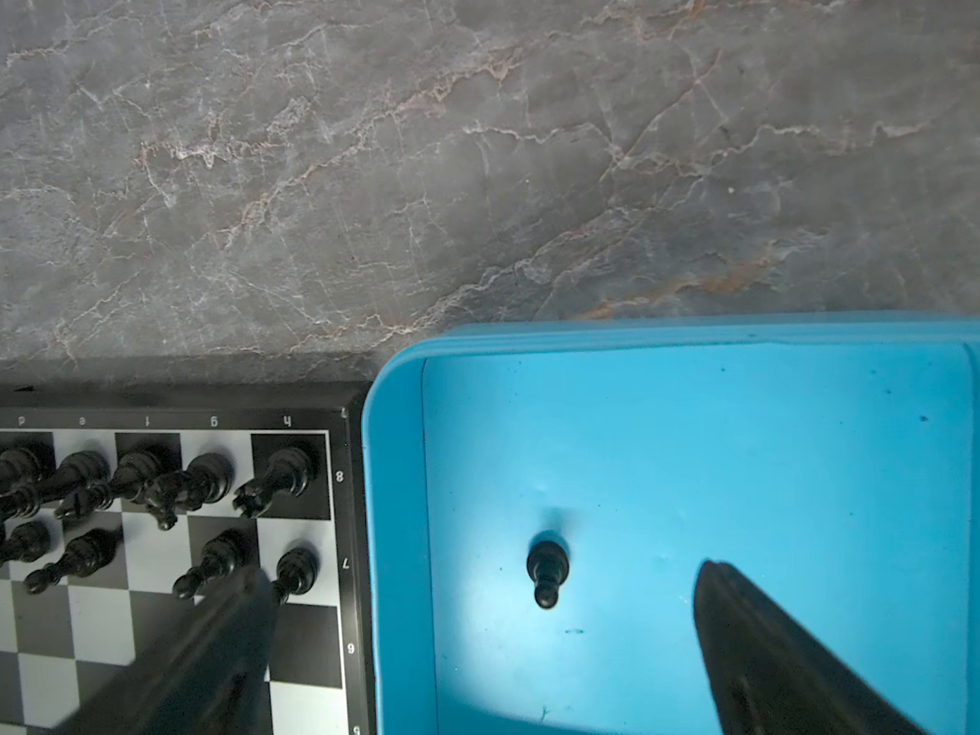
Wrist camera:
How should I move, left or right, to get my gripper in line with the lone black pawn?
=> right
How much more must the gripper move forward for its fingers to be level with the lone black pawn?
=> 5.1 centimetres
